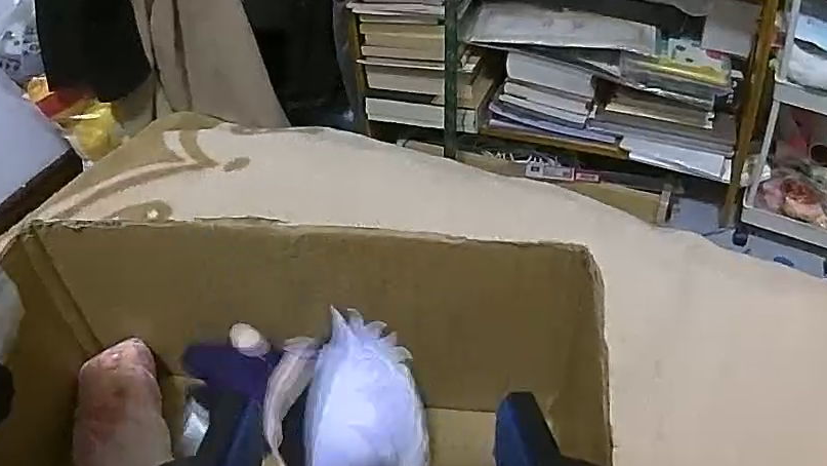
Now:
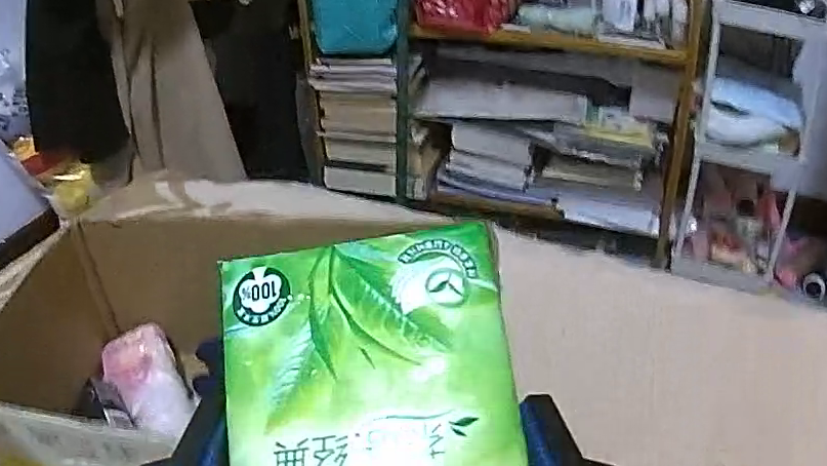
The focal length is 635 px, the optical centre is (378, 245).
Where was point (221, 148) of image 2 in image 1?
[251, 80]
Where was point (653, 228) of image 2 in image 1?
[724, 173]
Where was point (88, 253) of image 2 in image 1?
[47, 261]
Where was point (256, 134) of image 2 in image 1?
[290, 63]
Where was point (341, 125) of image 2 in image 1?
[383, 52]
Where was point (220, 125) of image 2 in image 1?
[250, 55]
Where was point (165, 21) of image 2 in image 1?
out of view
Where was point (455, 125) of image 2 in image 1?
[510, 53]
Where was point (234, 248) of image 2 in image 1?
[226, 260]
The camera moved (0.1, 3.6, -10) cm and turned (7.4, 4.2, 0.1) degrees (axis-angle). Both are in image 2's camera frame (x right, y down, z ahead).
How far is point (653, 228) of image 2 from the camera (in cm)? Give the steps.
Same point in image 1: (724, 173)
Lens distortion: too large to triangulate
Depth ≈ 104.7 cm
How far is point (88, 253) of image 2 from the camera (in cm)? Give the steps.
Same point in image 1: (47, 261)
Lens distortion: too large to triangulate
Depth ≈ 34.9 cm
